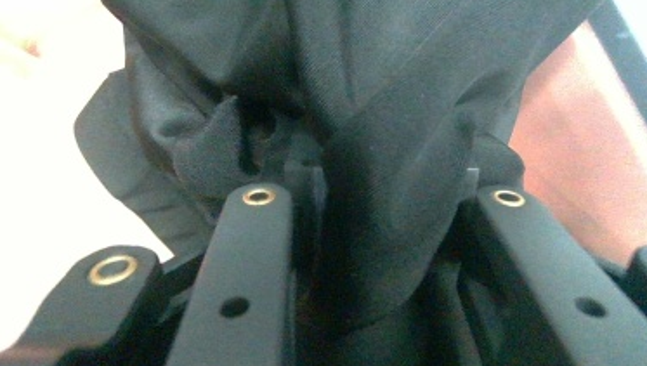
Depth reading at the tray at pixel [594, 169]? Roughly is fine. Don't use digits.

fourteen centimetres

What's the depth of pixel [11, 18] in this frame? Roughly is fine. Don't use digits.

sixteen centimetres

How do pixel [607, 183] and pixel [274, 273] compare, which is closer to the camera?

pixel [274, 273]

